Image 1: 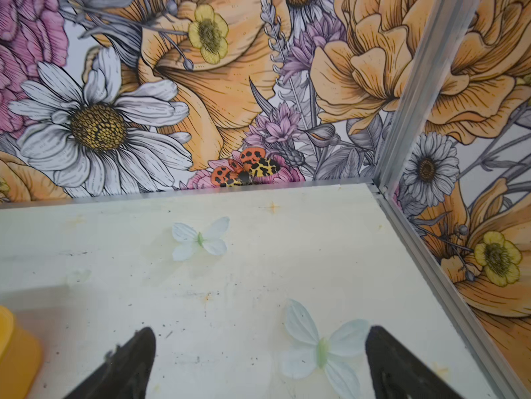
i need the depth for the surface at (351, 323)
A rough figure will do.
Roughly 275 mm.

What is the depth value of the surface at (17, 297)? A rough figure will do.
The surface at (17, 297) sits about 312 mm away.

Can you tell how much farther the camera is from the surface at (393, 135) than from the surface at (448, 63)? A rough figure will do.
Depth difference is 102 mm.

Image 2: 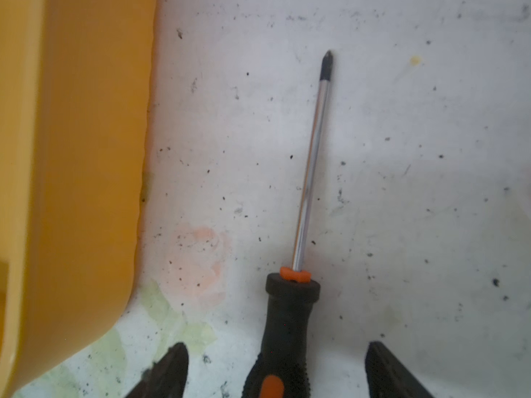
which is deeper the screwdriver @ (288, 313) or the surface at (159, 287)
The surface at (159, 287), by depth.

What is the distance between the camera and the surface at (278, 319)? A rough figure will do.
Close to 105 mm.

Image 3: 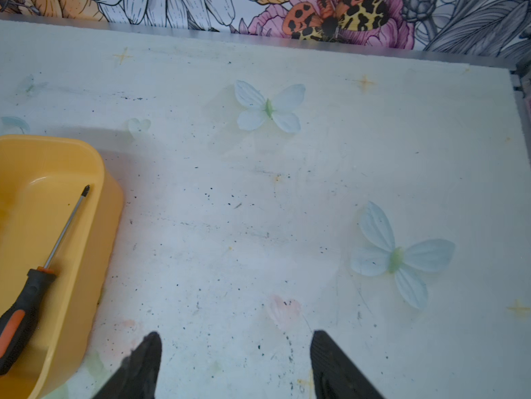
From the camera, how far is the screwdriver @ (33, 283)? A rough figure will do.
Looks like 207 mm.

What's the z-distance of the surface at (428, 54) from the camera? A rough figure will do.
It's 399 mm away.

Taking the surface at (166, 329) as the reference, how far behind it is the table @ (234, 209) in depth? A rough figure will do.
It's 52 mm deeper.

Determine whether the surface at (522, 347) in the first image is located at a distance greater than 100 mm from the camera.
Yes

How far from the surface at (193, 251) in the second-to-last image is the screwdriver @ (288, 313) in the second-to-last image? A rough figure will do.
~62 mm

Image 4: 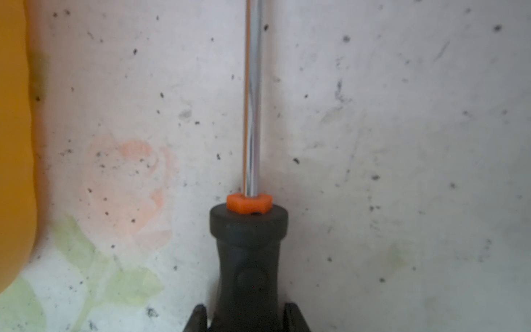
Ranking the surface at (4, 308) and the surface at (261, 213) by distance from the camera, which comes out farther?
The farther one is the surface at (4, 308).

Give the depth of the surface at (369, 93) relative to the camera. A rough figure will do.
Depth: 87 mm.

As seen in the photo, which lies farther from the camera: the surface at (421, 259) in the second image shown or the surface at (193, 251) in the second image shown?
The more distant is the surface at (193, 251) in the second image shown.

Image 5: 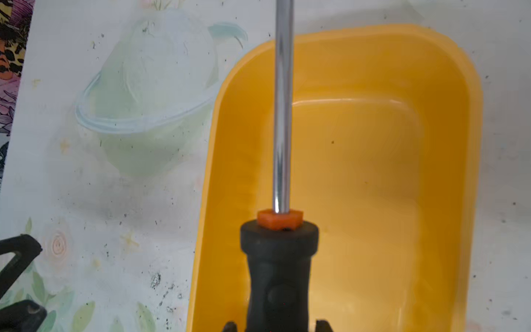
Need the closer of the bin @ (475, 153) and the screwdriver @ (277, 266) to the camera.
The screwdriver, it seems.

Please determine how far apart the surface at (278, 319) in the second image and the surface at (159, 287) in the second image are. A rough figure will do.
Roughly 74 mm.

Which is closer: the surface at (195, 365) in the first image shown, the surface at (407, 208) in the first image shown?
The surface at (195, 365) in the first image shown is the nearer one.

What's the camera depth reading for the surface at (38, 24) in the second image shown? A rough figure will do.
Roughly 82 mm.

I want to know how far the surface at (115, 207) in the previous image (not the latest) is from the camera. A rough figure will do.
93 mm, roughly.

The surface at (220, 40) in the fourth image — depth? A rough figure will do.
Roughly 85 mm from the viewpoint.

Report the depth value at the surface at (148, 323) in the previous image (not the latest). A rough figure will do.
98 mm, roughly.

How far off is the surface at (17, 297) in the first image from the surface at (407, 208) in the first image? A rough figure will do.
It comes to 672 mm.

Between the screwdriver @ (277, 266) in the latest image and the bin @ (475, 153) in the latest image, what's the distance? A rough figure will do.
I get 118 mm.

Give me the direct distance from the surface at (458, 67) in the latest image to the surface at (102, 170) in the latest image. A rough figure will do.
approx 383 mm

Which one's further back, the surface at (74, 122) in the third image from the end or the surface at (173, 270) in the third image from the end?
My answer is the surface at (74, 122) in the third image from the end.

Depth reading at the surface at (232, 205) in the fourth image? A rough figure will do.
About 81 mm.

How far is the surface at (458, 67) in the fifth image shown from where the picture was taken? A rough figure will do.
Around 127 mm.

